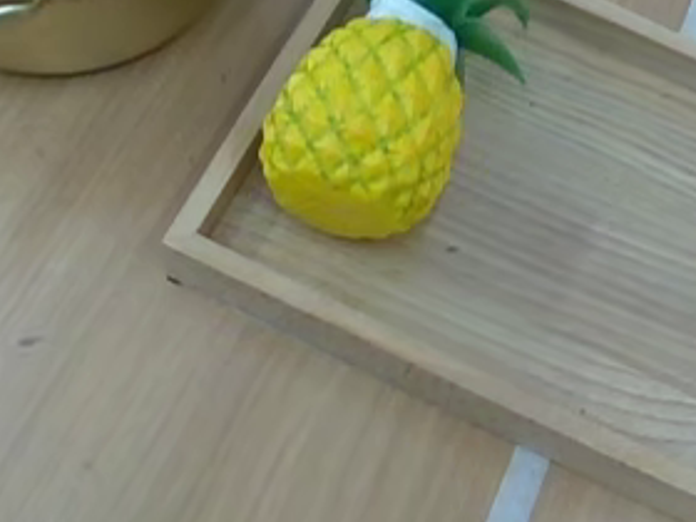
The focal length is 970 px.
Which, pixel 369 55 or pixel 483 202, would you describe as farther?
pixel 483 202

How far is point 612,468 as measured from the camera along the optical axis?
289mm

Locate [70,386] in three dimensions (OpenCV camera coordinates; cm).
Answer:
(-8.7, 4.0, 30.4)

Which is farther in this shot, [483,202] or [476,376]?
[483,202]

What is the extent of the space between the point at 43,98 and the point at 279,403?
0.14 meters

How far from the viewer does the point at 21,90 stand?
34.9 cm

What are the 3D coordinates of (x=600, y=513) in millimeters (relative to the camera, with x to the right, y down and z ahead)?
(80, 80, 299)

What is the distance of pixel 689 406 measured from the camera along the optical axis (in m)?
0.31

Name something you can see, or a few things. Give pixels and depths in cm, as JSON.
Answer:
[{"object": "uncovered gold pot", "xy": [70, 6], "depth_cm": 30.4}, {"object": "wooden tray", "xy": [694, 324], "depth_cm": 32.1}]

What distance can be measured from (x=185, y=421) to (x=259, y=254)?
0.194 feet

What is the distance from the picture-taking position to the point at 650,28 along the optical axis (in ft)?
1.15

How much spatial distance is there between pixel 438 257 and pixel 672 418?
0.09 metres

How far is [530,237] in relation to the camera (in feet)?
1.08

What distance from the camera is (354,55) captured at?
28.6 centimetres

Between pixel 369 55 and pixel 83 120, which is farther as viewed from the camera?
pixel 83 120

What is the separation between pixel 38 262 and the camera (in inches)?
12.66

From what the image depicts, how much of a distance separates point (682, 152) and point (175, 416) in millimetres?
201

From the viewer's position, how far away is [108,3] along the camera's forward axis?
31.0cm
